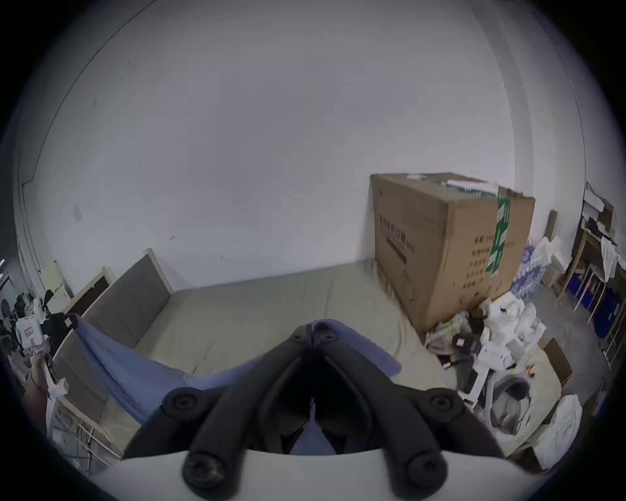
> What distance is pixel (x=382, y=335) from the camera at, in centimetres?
Looks like 62.1 centimetres.
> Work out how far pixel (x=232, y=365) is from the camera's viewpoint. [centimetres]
About 59.1 centimetres from the camera.
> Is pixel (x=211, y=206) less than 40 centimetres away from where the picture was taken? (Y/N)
N.
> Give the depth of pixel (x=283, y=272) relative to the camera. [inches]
Estimated at 44.5 inches.
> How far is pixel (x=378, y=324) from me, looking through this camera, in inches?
Estimated at 26.5 inches.
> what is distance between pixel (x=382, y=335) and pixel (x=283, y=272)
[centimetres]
Looks like 70.1 centimetres.
